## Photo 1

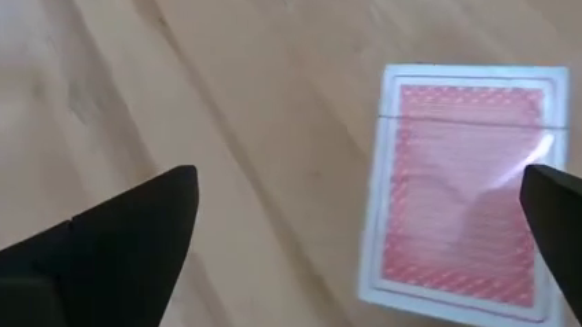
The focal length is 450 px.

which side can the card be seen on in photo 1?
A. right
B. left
A. right
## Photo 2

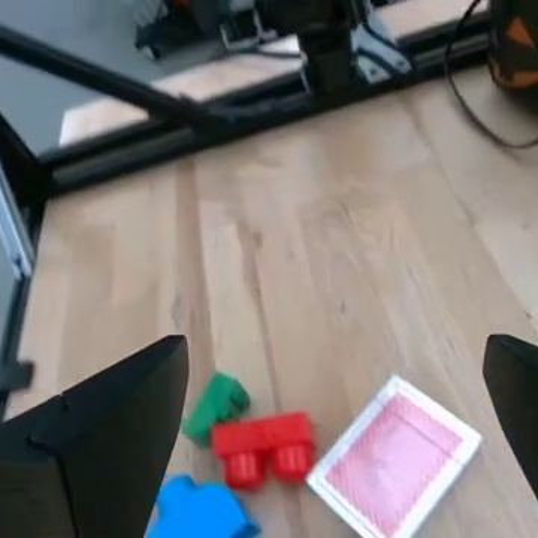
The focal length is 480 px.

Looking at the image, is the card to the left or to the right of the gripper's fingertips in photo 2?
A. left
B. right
B. right
